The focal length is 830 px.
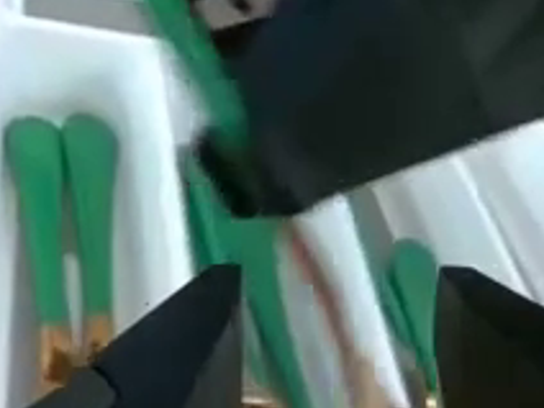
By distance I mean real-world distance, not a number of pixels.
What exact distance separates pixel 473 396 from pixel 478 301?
1.0 cm

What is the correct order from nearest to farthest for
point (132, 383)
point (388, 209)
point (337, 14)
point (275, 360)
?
point (132, 383) → point (337, 14) → point (275, 360) → point (388, 209)

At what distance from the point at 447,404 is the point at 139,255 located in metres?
0.187

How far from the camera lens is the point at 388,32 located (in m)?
0.099

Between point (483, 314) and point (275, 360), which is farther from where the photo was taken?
point (275, 360)

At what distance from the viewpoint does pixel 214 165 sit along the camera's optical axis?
0.097 m

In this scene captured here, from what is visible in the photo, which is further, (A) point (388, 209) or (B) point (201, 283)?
(A) point (388, 209)

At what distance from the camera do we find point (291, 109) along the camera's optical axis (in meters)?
0.095

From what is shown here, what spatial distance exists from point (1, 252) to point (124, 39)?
97 millimetres

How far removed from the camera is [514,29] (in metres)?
0.111

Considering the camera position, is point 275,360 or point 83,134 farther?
point 83,134

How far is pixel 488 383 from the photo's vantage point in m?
0.086

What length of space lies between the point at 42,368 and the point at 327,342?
0.091 meters

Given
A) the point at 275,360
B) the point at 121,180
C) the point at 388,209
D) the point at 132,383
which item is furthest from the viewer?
the point at 388,209

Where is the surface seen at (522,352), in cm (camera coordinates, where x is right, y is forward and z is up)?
(2.3, 7.9, -1.4)

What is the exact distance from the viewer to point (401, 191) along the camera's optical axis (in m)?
0.352

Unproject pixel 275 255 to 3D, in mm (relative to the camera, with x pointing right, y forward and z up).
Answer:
(1, 306, -19)

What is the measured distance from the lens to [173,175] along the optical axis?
27.2 centimetres

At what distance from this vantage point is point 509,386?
0.266 ft

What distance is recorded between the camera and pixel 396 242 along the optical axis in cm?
32.8

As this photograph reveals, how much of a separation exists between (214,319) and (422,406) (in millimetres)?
202

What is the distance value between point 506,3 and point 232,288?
52 mm

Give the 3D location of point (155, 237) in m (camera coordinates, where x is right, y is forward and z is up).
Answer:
(-0.038, 0.266, -0.011)
